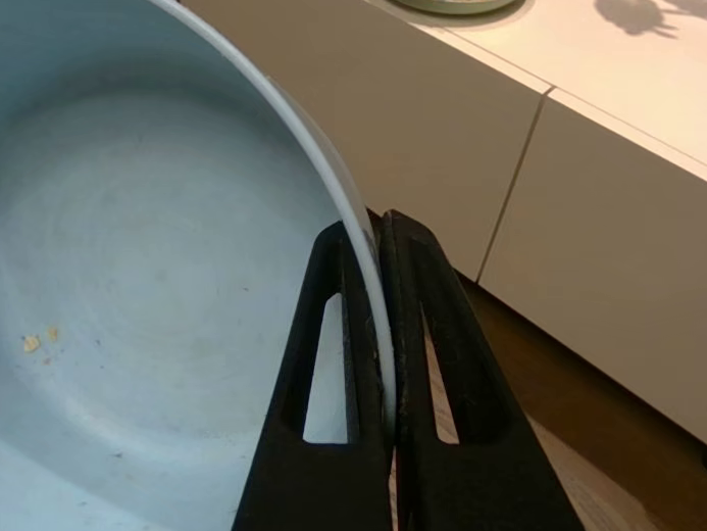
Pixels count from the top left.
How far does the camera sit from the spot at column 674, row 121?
62.1 centimetres
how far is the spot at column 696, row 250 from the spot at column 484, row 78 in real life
25.7 centimetres
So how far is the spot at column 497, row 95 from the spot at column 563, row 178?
10.6 centimetres
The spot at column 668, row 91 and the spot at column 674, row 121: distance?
4.4 centimetres
